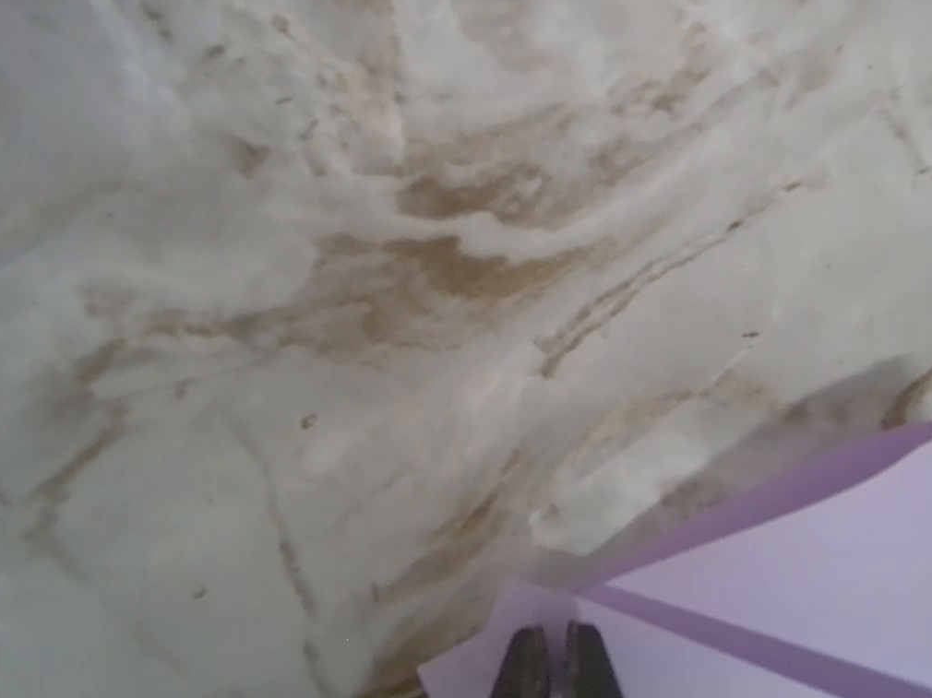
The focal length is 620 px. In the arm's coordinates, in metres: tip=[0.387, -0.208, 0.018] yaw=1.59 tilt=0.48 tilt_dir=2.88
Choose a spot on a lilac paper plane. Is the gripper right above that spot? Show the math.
Lilac paper plane: at (807, 628)
Where the gripper would land: (544, 640)
Gap right in the picture ≈ 0.046 m
Gap up in the picture ≈ -0.001 m
Picture right, in the arm's axes = (cos(yaw), sin(yaw)) = (cos(1.59), sin(1.59)) = (-0.019, 1.000)
Picture up, in the arm's axes = (-sin(yaw), cos(yaw)) = (-1.000, -0.019)
Move = gap right × picture right + gap up × picture up = 0.046 × (-0.019, 1.000) + (-0.001) × (-1.000, -0.019) = (0.000, 0.046) m
Target = tip + move = (0.387, -0.208) + (0.000, 0.046) = (0.387, -0.162) m
Distance to move = √(0.000² + 0.046²) = 0.046 m
Lined up (within 0.02 m)? 0.046 ≥ 0.02, so no
